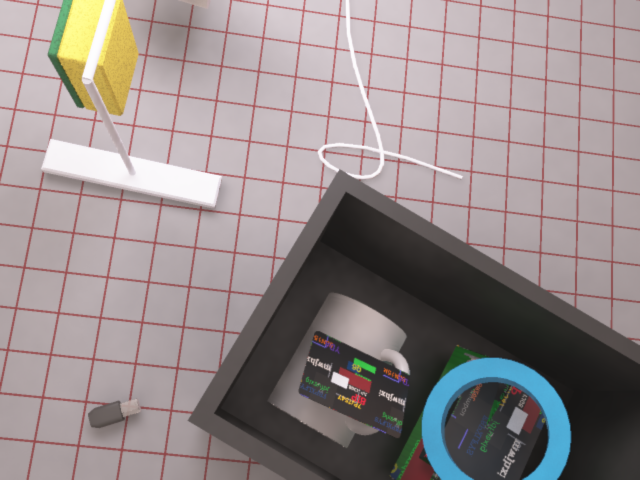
**Is the surface at column 481, row 244 in front of the card at column 355, row 384, as seen from the camera? Reply YES or NO.**
NO

**Depth to the box at column 494, row 440, please. (in millimetres) Leave out the unit.**
544

**camera to the plug at column 112, row 413 distance pls
(in millimetres) Leave out the unit.**
596

**Camera-to-surface at column 43, row 98 range? (in millimetres) Leave out the unit.**
660

**From the box at column 494, row 440, how far is the plug at column 112, row 413? (in millimetres) Leave out the unit.**
317

**Say the depth of the surface at column 129, row 27. (in millimetres) Leave out the unit.**
519

**the depth at the surface at column 407, row 333? (in millimetres) Leave out the unit.**
648

